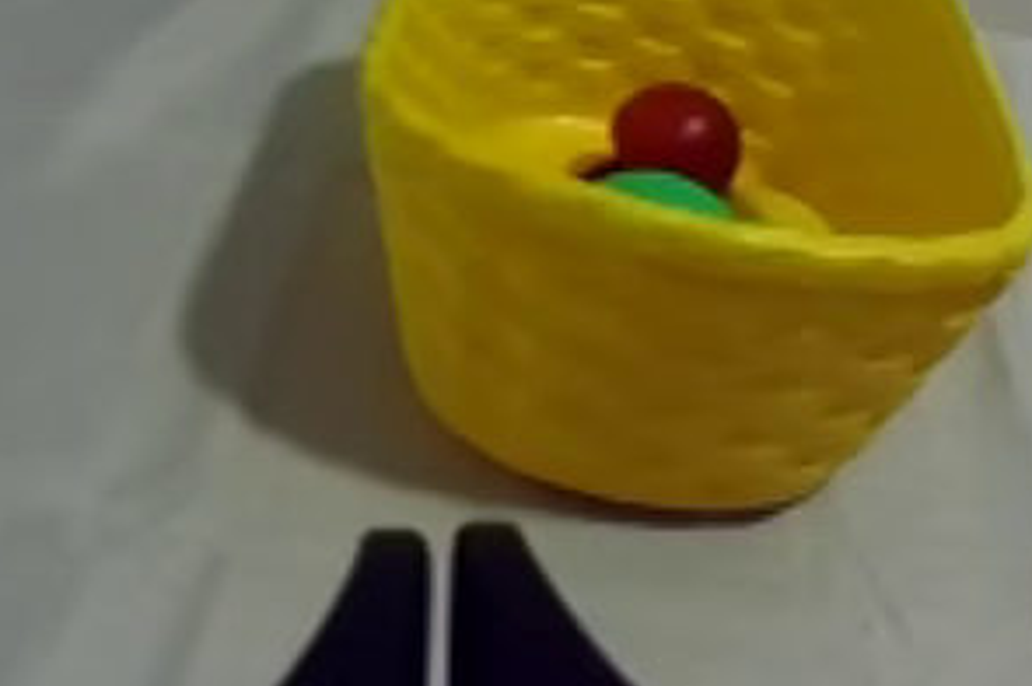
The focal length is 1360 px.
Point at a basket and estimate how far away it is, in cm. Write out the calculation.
Position in the image: (634, 348)
Opposite edges: (366, 88), (996, 299)
Span in the image = √((996 - 366)² + (299 - 88)²) = 664 px
Physical span ≈ 15.8 cm
Depth = focal length · physical span / span in the image = 1360 · 15.8 / 664 = 32.4 cm
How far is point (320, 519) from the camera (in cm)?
35.2
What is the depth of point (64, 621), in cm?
31.9
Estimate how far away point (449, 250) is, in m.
0.32
